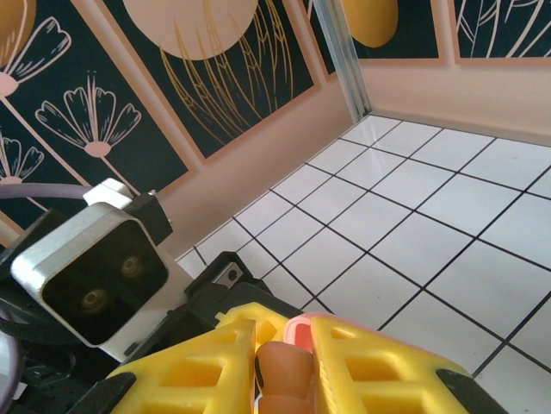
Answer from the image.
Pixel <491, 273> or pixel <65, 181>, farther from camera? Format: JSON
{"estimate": "pixel <65, 181>"}
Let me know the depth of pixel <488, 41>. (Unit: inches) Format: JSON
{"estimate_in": 20.4}
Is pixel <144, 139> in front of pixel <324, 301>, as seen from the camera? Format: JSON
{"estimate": false}
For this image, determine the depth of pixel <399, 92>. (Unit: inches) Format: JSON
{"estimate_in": 29.1}
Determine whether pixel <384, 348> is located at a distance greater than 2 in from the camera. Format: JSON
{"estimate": true}
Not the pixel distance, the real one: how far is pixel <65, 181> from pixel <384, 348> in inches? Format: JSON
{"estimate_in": 27.0}
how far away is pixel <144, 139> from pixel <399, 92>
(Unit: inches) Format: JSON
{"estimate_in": 21.5}
